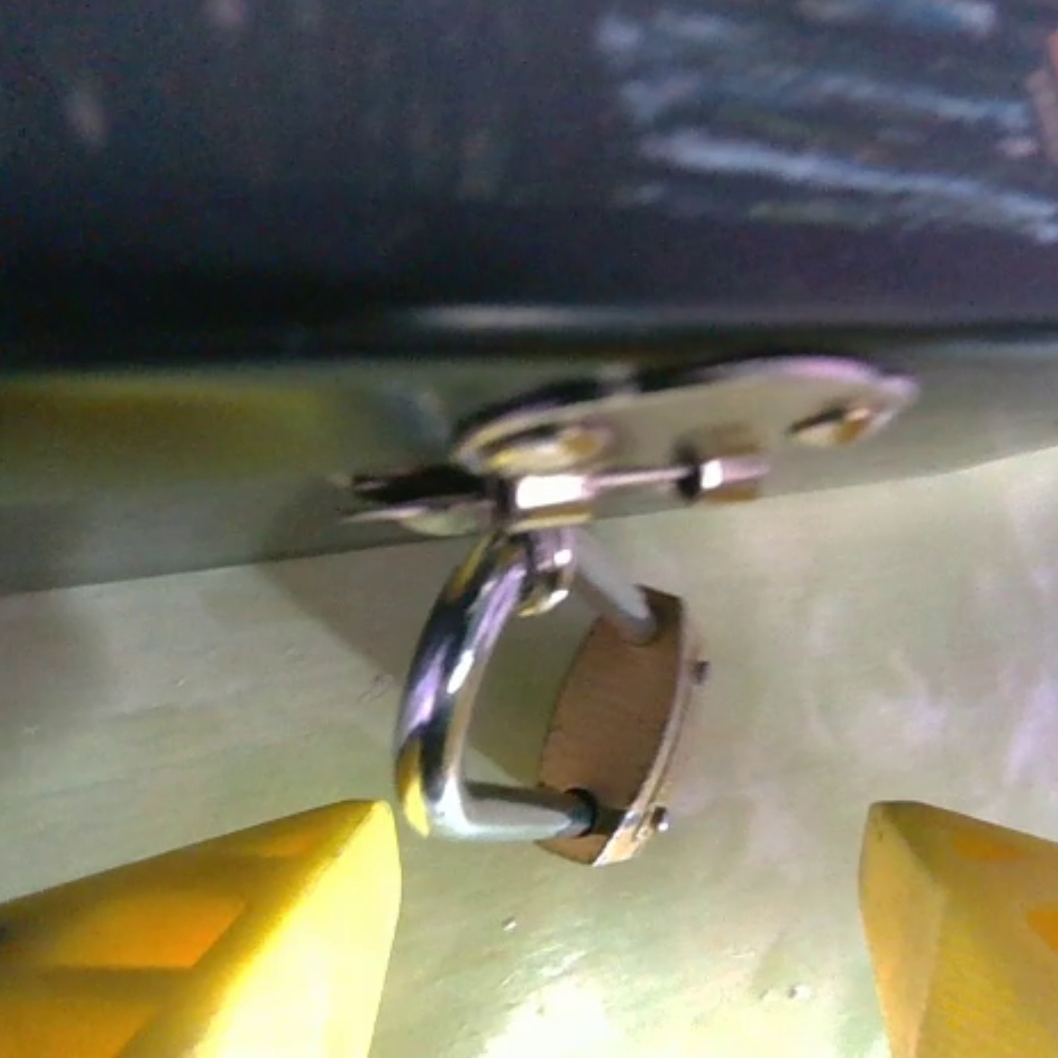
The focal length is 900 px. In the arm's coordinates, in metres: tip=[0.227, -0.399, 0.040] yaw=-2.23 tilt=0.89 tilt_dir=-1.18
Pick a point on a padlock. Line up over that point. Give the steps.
Padlock: at (614, 728)
Going straight down, the gripper lands at: (569, 782)
Error right in the image ~ 0.007 m
Error up in the image ~ 0.006 m
Image right, in the arm's axes = (cos(yaw), sin(yaw)) = (cos(-2.23), sin(-2.23)) = (-0.612, -0.790)
Image up, in the arm's axes = (-sin(yaw), cos(yaw)) = (0.790, -0.612)
Move = error right * image right + error up * image up = 0.007 * (-0.612, -0.790) + 0.006 * (0.790, -0.612) = (0.000, -0.009) m
New position = tip + move = (0.227, -0.399) + (0.000, -0.009) = (0.227, -0.408) m
Distance to move = sqrt(0.000**2 + (-0.009)**2) = 0.009 m
Lined up already (within 0.02 m)? 0.009 < 0.02, so yes
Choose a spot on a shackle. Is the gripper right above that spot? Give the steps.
Shackle: at (445, 692)
Going straight down, the gripper lands at: (569, 782)
Error right in the image ~ -0.023 m
Error up in the image ~ 0.010 m
Image right, in the arm's axes = (cos(yaw), sin(yaw)) = (cos(-2.23), sin(-2.23)) = (-0.612, -0.790)
Image up, in the arm's axes = (-sin(yaw), cos(yaw)) = (0.790, -0.612)
Move = error right * image right + error up * image up = -0.023 * (-0.612, -0.790) + 0.010 * (0.790, -0.612) = (0.022, 0.012) m
New position = tip + move = (0.227, -0.399) + (0.022, 0.012) = (0.249, -0.387) m
Distance to move = sqrt(0.022**2 + 0.012**2) = 0.025 m
Lined up (within 0.02 m)? 0.025 >= 0.02, so no
